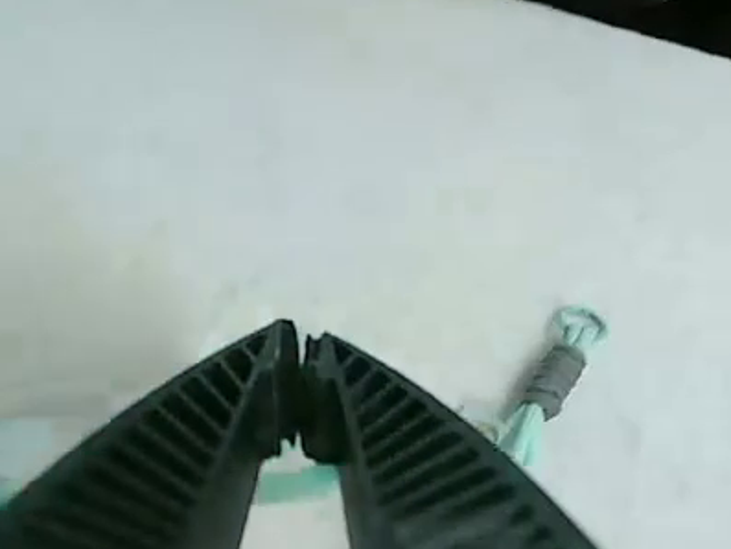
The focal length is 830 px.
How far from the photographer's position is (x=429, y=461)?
0.106 metres

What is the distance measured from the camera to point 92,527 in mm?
93

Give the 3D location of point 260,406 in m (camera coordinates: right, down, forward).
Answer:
(-0.015, 0.019, 0.123)

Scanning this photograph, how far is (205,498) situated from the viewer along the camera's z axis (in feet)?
0.329

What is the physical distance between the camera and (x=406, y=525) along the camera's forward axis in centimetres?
9.3

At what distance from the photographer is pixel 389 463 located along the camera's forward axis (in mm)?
104

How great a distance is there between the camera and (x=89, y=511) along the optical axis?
95 mm

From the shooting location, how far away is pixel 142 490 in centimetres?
9.9

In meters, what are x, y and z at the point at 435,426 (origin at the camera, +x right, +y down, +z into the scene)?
(0.009, 0.020, 0.113)

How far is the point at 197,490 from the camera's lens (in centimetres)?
10.0

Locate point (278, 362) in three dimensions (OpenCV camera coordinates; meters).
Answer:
(-0.013, 0.013, 0.130)

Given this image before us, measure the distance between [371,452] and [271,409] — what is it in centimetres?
2.3

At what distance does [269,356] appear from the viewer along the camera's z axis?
12.9 centimetres
